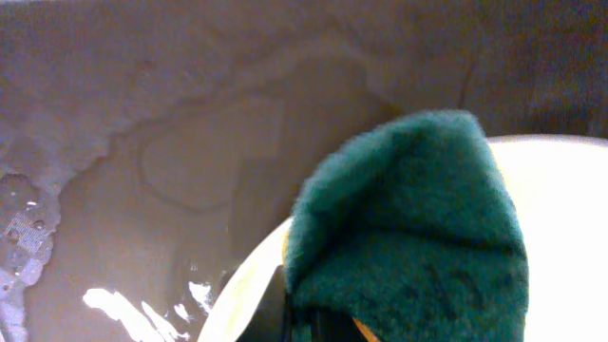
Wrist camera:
Q: distance from camera to the surface at (435, 129)?
A: 9.2 cm
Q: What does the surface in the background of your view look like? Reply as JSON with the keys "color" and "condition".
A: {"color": "dark grey", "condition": "wet, with some bubbles"}
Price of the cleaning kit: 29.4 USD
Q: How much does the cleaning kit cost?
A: The cleaning kit costs 29.4 USD.
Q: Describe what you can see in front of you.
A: A dark green, rough-looking pad with hints of yellow-orange at its edges is close to the camera, in front of a round white object that looks like a dish. Behind them is a wet, dark grey surface with bubbles on the left and bright reflections near the bottom.
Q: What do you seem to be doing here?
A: I seem to be washing a white dish with a sponge.
Q: Camera-to-green-and-yellow sponge at (408, 237) range?
A: 9.6 cm
